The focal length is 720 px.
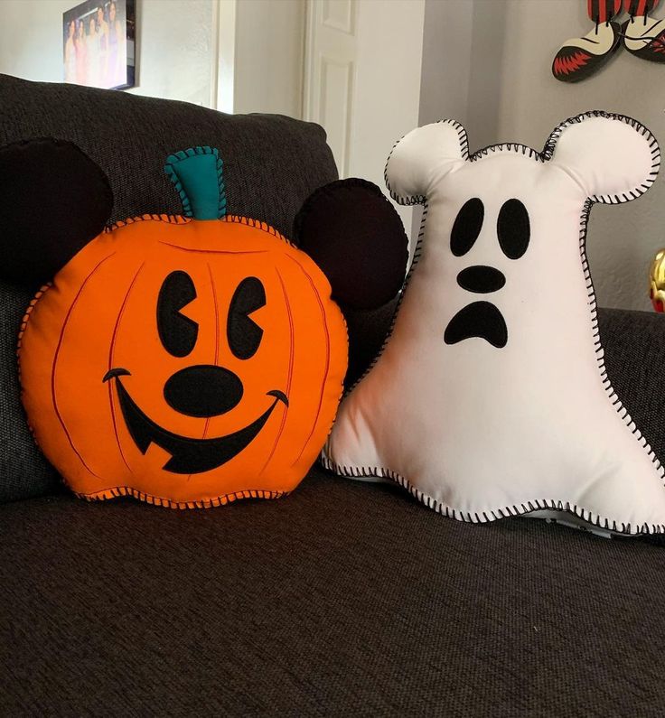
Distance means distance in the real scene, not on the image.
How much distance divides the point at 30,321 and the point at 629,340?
65 centimetres

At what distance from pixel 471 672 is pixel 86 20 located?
3.70m

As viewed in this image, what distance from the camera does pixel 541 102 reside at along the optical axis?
2.33 m

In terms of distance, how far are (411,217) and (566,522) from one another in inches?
71.0

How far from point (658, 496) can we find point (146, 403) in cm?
50

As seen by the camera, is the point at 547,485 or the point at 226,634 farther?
the point at 547,485

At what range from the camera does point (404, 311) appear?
830 millimetres

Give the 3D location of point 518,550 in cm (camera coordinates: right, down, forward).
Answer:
(17, 18, 67)

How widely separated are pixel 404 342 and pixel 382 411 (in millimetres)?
80

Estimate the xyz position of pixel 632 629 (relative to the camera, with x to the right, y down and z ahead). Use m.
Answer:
(0.23, 0.21, 0.55)

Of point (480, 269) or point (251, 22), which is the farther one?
point (251, 22)

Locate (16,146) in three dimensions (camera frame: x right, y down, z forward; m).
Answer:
(-0.30, -0.20, 0.67)

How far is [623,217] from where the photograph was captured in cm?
214

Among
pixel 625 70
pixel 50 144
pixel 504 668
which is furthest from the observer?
pixel 625 70

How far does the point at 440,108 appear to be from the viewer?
2.60 m

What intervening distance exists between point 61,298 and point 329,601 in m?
0.39

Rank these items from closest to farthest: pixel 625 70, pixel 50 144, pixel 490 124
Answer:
pixel 50 144
pixel 625 70
pixel 490 124

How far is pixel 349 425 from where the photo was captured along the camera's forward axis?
0.82 meters

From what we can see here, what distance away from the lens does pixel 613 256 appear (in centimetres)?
219

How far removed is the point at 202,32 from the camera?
8.68ft

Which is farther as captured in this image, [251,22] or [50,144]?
[251,22]

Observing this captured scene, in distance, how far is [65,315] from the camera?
27.5 inches

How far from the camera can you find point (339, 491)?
2.64ft
